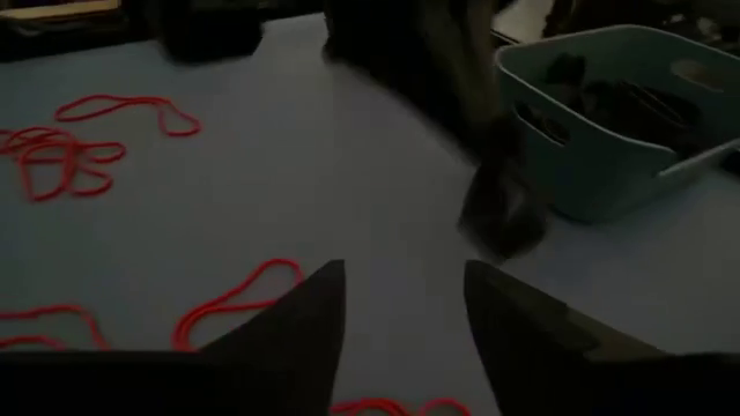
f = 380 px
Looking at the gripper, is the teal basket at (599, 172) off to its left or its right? Right, judging by the image.
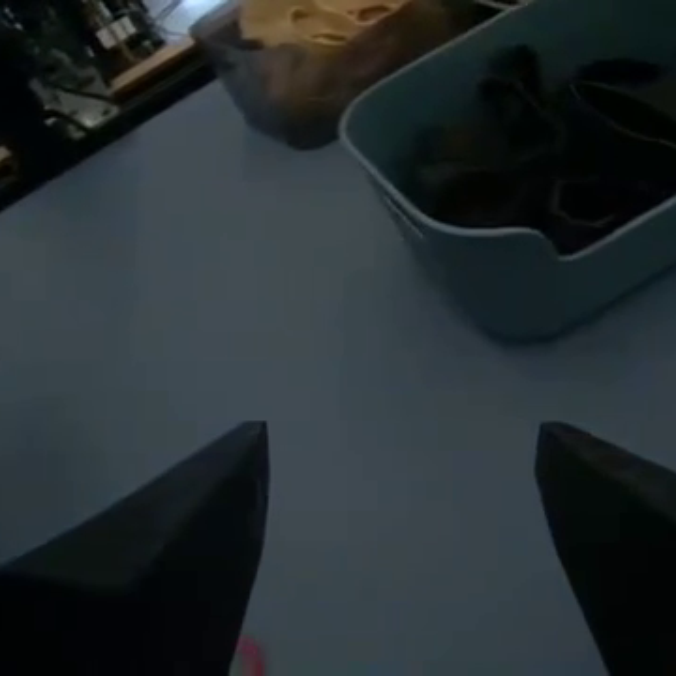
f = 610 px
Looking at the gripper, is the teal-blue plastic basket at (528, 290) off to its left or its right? Right, judging by the image.
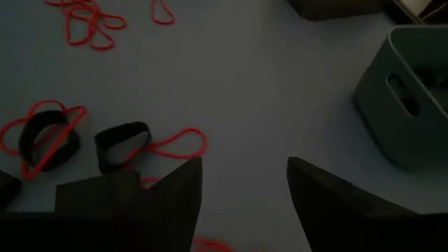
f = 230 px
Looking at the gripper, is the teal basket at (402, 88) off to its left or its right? Right, judging by the image.
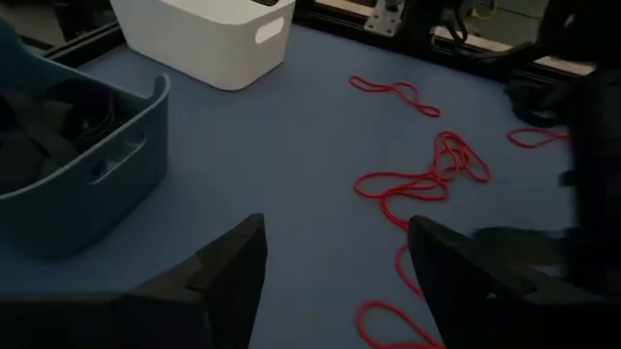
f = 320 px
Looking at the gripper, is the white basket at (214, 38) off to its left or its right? Left, judging by the image.
